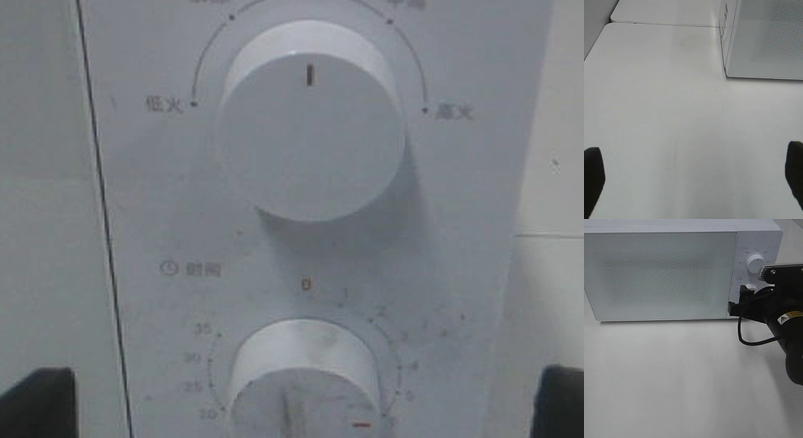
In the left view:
In camera terms, does the TCP go up or down to point at the power knob seen at (311, 121)? Answer in a sentence.
For pointing at the power knob seen at (311, 121), the required shift in the wrist image is up.
Along the direction of approach, how far does the timer knob seen at (303, 396) lie ahead of the tips? I need it in cm. No need to be exact. Answer in a sentence.
To be level with the timer knob seen at (303, 396), the gripper must still advance 6cm.
After going 2cm forward, am I still short of the power knob seen at (311, 121)?
yes
Does the extended centerline of the gripper come within 2cm of the timer knob seen at (303, 396)?
no
